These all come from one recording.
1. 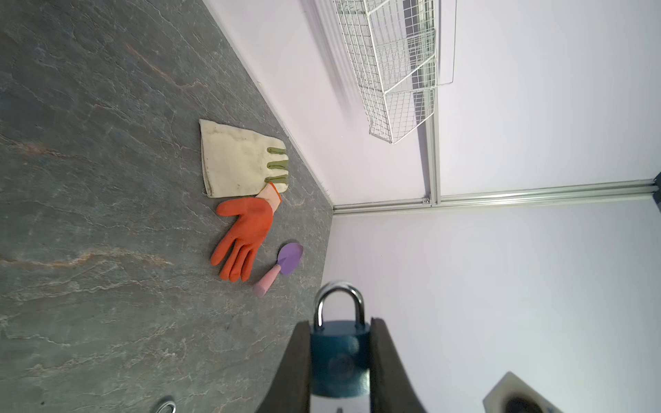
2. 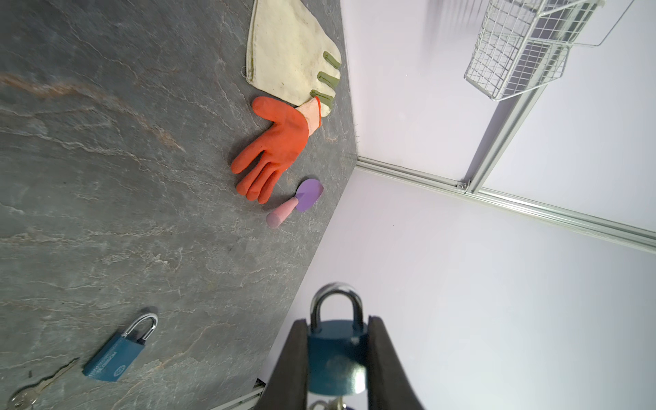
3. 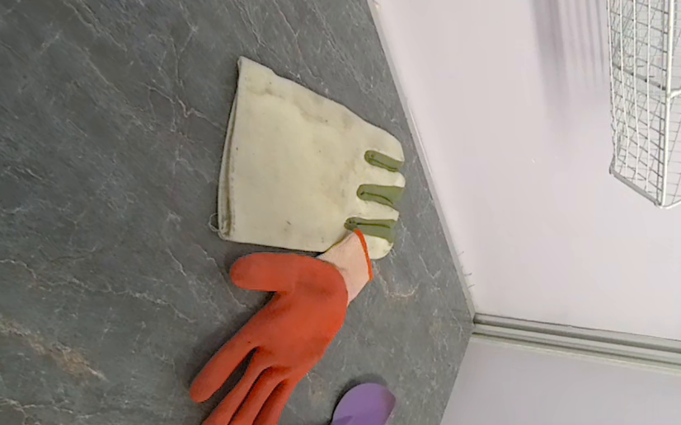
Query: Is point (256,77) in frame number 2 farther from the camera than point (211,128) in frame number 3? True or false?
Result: False.
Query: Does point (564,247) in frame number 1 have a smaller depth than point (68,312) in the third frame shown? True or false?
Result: False.
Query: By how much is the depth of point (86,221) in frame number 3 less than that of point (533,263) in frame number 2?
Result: 28.3 cm.
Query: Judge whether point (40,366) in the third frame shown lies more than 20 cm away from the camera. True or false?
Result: True.
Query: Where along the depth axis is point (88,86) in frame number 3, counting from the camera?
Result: 36.6 cm.
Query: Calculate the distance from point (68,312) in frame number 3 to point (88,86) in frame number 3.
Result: 12.2 cm.
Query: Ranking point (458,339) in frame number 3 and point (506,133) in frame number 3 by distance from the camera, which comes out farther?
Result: Point (458,339) in frame number 3.
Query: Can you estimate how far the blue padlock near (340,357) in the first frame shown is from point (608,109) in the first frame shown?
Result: 78.5 cm.
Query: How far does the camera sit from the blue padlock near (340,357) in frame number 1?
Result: 8.4 cm.
